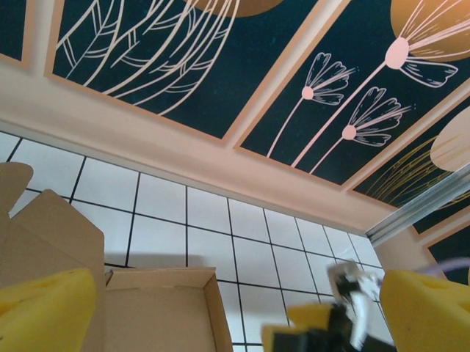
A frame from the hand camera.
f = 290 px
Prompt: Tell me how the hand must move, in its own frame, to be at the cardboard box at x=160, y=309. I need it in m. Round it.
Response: Left by 0.11 metres, down by 0.29 metres, forward by 0.22 metres

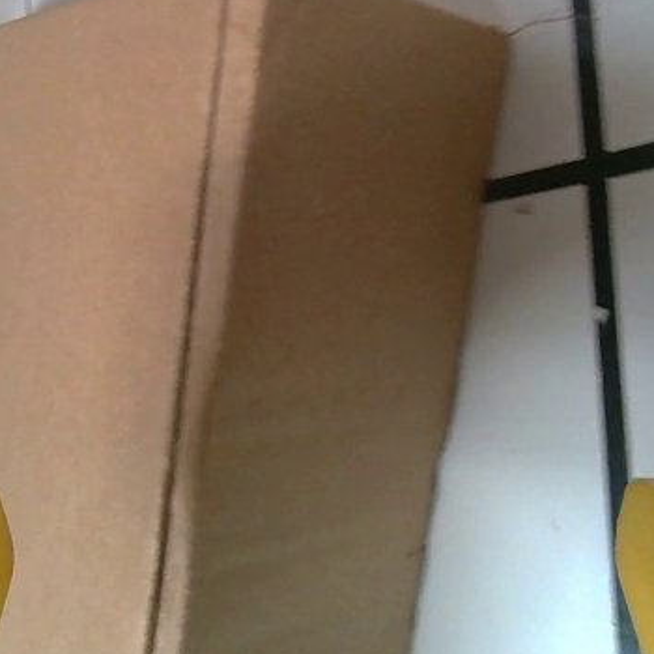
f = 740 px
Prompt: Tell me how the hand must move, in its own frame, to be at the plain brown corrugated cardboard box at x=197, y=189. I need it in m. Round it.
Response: Left by 0.02 metres, up by 0.03 metres, forward by 0.03 metres

